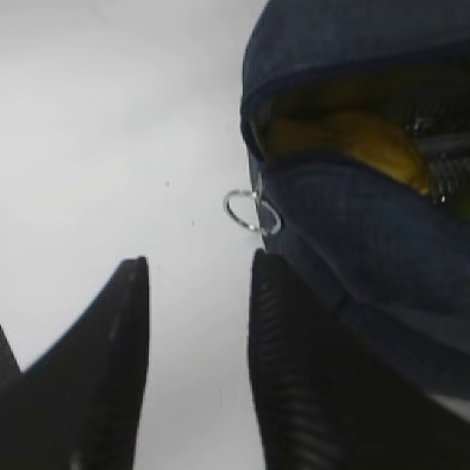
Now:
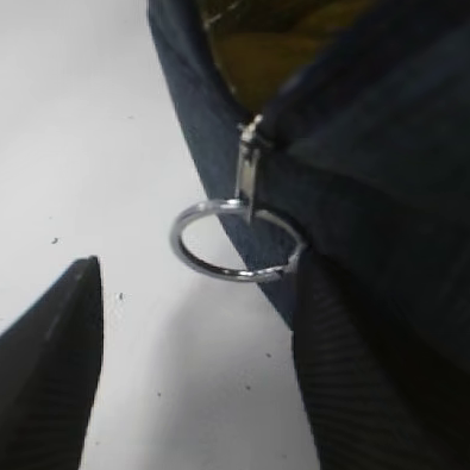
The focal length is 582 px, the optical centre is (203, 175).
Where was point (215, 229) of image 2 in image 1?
[251, 206]
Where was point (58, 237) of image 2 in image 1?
[167, 181]
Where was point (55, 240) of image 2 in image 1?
[164, 183]
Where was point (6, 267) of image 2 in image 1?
[135, 188]
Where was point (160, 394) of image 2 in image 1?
[192, 276]
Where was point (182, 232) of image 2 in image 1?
[232, 202]
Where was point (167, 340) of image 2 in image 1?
[204, 253]
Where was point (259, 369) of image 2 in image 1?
[245, 282]
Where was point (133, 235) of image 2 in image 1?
[206, 194]
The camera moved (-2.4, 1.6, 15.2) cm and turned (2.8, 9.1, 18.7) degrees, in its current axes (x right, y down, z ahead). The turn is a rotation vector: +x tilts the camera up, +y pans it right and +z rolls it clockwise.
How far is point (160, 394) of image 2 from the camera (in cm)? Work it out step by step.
Match in image 1: (192, 276)
Lens distortion: small
With the camera's turn undone = (192, 276) rotated by (-2.8, -9.1, -18.7) degrees = (138, 320)
Shift in y = 320 − 394 = -74 px
Pixels from centre = 320 − 175 = 145 px
Depth = (focal length × move down − pixels from centre × move ahead) ÷ shift = (582 × 1.6 − 145 × 15.2) ÷ (-74) = (931.2 − 2204) ÷ (-74) = -1272.8 ÷ (-74) = 17.2 cm
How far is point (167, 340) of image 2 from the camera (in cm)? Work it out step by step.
Match in image 1: (204, 253)
Lens distortion: small
With the camera's turn undone = (204, 253) rotated by (-2.8, -9.1, -18.7) degrees = (142, 293)
Shift in y = 293 − 340 = -47 px
Pixels from centre = 293 − 175 = 118 px
Depth = (focal length × move down − pixels from centre × move ahead) ÷ shift = (582 × 1.6 − 118 × 15.2) ÷ (-47) = (931.2 − 1793.6) ÷ (-47) = -862.4 ÷ (-47) = 18.3 cm
